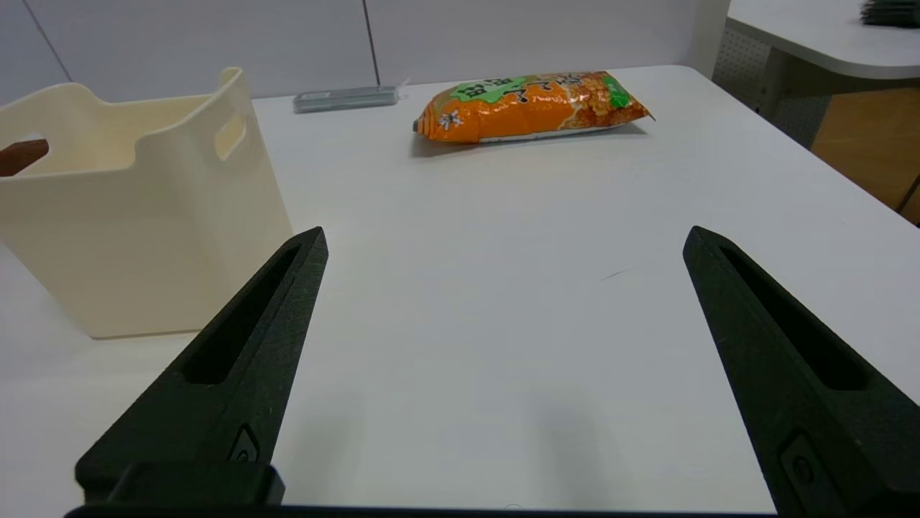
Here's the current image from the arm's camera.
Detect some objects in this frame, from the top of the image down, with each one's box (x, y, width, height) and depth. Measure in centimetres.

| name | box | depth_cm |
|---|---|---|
| white desk | [0, 66, 920, 451] | 26.0 |
| cream plastic bin | [0, 68, 293, 269] | 22.1 |
| orange snack bag | [413, 71, 237, 72] | 42.1 |
| brown object | [811, 88, 109, 135] | 180.7 |
| black object | [684, 227, 236, 288] | 6.7 |
| black object | [75, 227, 253, 277] | 6.4 |

